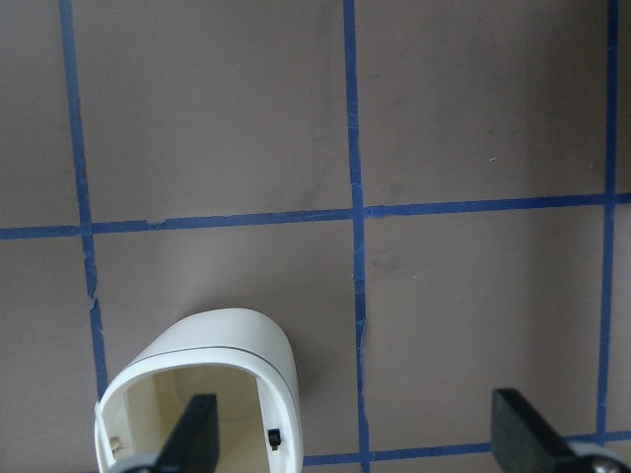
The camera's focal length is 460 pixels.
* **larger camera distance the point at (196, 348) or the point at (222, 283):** the point at (222, 283)
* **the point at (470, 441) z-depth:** 17.7 in
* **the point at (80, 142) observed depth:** 15.5 in
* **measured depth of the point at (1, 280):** 15.9 in
